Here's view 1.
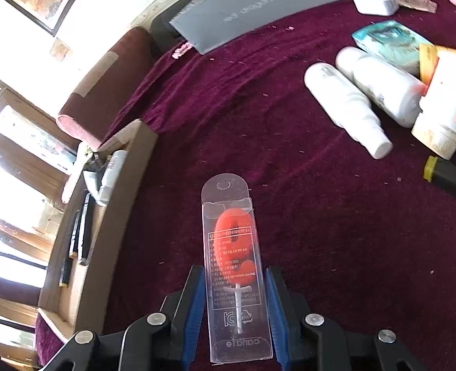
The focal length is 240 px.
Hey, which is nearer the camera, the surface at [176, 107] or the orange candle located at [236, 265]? The orange candle located at [236, 265], I think.
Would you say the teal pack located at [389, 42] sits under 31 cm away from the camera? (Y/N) Y
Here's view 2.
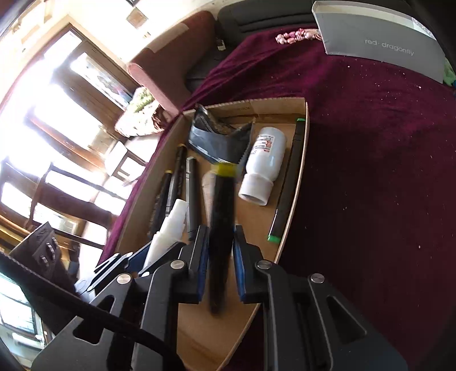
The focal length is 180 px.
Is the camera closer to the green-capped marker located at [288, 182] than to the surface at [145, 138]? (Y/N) Y
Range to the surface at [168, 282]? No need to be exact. Roughly 7 cm.
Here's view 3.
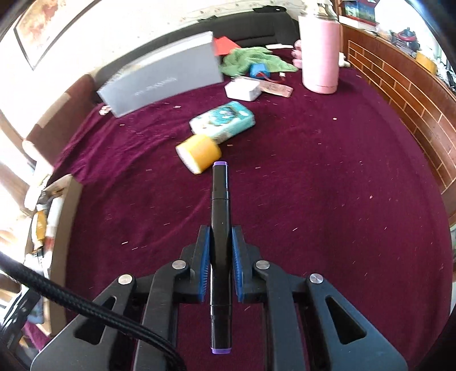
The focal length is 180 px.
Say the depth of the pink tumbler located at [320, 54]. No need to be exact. About 18 cm from the camera.
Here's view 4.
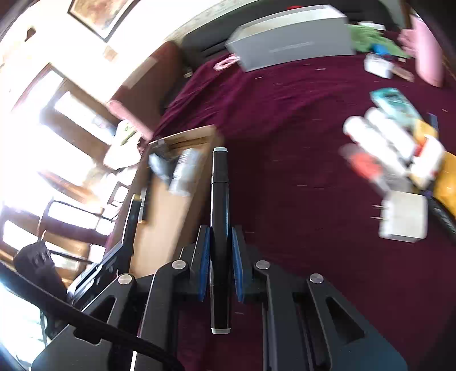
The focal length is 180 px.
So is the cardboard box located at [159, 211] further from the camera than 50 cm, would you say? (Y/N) N
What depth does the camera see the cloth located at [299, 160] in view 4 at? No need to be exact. Approximately 21 cm.
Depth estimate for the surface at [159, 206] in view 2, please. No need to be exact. That's 24 cm.
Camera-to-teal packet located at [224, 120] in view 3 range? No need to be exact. Its depth is about 22 cm.
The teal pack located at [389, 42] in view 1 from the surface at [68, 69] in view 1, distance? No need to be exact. Best guess: 280 cm.
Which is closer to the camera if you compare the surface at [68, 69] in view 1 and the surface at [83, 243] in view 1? The surface at [83, 243] in view 1 is closer to the camera.
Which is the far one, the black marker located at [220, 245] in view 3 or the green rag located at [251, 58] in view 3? The green rag, it's more distant.
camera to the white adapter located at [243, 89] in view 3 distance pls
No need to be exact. 25 cm, roughly.
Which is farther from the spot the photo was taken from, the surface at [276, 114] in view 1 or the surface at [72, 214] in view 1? That's the surface at [72, 214] in view 1.
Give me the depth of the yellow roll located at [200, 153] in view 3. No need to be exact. Estimated at 19 cm.
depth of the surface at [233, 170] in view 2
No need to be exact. Its depth is about 11 cm.
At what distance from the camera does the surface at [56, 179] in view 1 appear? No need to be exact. Somewhere near 261 cm.
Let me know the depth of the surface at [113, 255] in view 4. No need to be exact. I'd estimate 17 cm.
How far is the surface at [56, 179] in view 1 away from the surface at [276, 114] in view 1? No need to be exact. The distance is about 330 cm.
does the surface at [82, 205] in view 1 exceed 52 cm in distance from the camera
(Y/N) N
